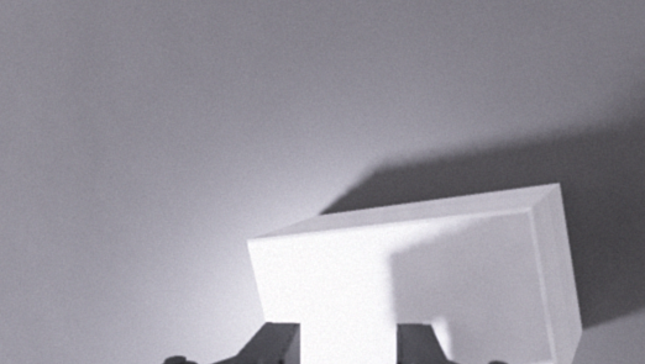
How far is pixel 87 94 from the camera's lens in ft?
0.934

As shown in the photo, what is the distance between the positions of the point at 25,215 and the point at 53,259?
0.106 feet

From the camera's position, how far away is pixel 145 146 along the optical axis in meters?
0.267

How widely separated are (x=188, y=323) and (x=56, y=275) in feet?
0.346

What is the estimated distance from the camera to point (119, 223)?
0.946 ft

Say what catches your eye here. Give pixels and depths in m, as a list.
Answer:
- block (433, 274): 0.146 m

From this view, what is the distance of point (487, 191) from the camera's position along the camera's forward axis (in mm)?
176

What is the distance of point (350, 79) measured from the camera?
199 mm

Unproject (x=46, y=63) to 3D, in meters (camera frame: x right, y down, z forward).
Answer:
(-0.141, -0.060, 0.299)

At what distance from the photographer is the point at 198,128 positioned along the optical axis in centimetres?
24.6

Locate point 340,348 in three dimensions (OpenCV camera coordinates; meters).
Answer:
(0.006, 0.053, 0.168)

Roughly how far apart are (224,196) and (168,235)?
0.044 metres

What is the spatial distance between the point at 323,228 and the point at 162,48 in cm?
12.9

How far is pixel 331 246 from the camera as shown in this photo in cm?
16.4

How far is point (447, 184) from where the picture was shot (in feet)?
0.602
